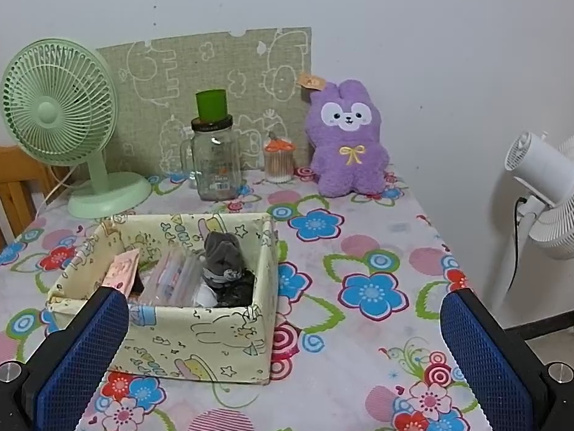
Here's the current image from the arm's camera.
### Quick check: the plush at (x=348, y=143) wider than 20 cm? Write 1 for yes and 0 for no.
0

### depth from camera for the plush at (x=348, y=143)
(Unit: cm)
63.7 cm.

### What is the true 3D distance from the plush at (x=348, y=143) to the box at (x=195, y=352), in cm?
44.6 cm.

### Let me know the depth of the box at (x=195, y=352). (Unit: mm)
290 mm.

